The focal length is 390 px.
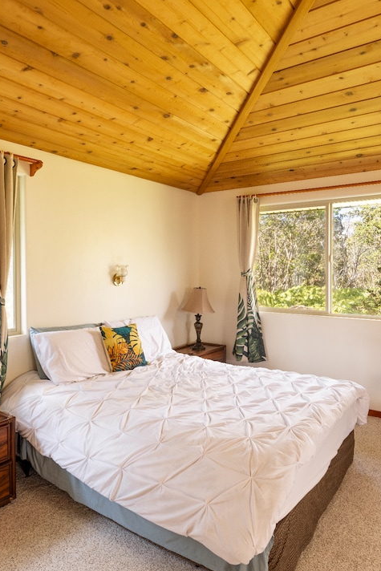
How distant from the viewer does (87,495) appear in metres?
2.13

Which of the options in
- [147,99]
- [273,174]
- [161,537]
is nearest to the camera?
[161,537]

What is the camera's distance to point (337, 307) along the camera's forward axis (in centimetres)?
397

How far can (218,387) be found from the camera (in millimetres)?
2633

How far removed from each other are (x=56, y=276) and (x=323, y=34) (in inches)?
104

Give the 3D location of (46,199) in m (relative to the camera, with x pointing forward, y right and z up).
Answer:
(3.17, -1.16, 0.69)

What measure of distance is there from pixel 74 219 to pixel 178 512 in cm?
254

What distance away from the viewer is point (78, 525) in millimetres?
2126

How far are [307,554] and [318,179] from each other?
3.29 meters

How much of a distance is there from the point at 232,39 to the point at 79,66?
1.01 meters

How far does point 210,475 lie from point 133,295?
8.50ft

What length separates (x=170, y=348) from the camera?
3756mm

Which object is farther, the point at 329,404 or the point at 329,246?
the point at 329,246

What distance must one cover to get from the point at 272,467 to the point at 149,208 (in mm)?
3125

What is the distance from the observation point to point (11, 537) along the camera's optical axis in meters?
2.04

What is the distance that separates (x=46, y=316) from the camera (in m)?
3.19

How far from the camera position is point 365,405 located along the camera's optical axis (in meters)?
2.67

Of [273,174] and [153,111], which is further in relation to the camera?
[273,174]

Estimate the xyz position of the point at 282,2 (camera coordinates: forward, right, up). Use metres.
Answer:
(2.42, 0.58, 1.76)

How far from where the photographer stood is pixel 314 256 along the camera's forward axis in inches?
161

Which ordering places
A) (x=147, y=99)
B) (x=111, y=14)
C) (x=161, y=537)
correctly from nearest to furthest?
1. (x=161, y=537)
2. (x=111, y=14)
3. (x=147, y=99)

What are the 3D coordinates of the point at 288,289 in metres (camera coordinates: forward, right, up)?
(4.28, 1.10, -0.05)

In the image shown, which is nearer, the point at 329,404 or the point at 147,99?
the point at 329,404
